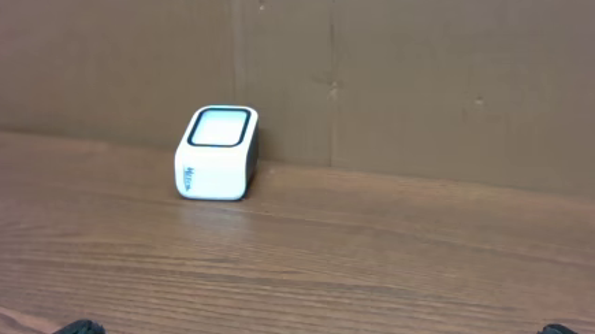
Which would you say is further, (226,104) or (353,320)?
(226,104)

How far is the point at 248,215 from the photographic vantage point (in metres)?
0.532

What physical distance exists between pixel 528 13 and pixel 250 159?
1.243 feet

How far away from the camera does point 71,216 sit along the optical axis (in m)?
0.536

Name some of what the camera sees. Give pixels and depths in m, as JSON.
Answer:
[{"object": "tabletop", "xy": [368, 294], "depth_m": 0.394}, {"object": "scanner", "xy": [219, 152], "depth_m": 0.555}]

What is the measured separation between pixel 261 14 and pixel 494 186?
395mm

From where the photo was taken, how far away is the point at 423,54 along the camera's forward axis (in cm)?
56.3

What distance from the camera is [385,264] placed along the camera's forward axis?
435 millimetres

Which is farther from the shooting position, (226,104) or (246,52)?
(226,104)

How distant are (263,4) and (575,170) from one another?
46.6 centimetres

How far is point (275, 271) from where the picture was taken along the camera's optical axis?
16.91 inches

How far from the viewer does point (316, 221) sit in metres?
0.518

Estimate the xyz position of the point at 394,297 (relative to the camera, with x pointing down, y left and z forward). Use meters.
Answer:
(0.117, -0.087, 0.389)

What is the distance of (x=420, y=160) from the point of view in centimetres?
61.8

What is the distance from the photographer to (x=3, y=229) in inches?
20.17

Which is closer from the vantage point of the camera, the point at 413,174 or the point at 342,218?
the point at 342,218

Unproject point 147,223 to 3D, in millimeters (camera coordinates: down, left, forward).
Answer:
(66, 172, 519)

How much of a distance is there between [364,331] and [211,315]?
5.08 inches
